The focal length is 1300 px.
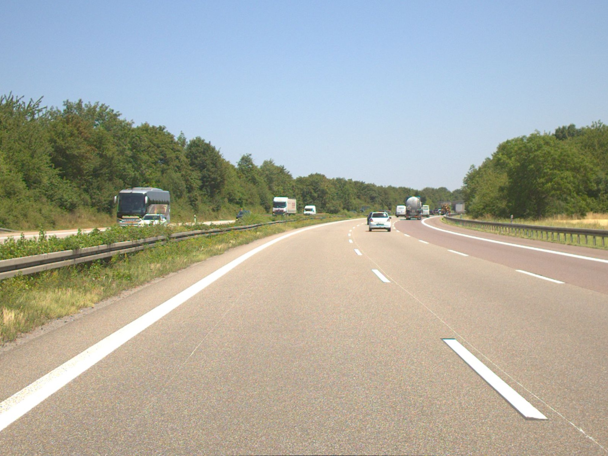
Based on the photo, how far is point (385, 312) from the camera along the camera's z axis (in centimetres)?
1959

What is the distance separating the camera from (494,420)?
952cm

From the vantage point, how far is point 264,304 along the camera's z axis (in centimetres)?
2074

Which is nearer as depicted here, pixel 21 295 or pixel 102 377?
pixel 102 377

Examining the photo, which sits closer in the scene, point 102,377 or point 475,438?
point 475,438

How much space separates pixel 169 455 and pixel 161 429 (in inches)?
45.7

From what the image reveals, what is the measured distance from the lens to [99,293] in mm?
22250

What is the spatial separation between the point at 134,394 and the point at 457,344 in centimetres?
526

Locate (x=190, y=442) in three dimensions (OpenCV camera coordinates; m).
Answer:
(-0.75, 1.41, 8.61)

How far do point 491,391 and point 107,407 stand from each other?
10.8 feet

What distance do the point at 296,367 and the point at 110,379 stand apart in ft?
6.26

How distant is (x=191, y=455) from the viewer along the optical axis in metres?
8.06

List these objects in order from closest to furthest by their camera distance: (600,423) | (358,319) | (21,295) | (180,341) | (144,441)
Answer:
(144,441) → (600,423) → (180,341) → (358,319) → (21,295)

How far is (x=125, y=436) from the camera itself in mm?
8761

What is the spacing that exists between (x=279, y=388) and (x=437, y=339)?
480cm

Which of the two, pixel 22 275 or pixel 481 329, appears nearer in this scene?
pixel 481 329

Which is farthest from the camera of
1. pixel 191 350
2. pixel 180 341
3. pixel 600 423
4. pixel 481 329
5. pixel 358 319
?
pixel 358 319

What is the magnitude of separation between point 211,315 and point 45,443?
10.3 metres

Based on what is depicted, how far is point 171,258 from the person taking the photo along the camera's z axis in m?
36.9

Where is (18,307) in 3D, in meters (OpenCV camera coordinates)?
(-3.83, 1.07, 17.55)

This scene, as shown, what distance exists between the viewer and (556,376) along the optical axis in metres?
12.1

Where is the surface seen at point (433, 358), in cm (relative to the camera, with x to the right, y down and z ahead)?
(136, 136, 1364)

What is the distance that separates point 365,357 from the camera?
537 inches
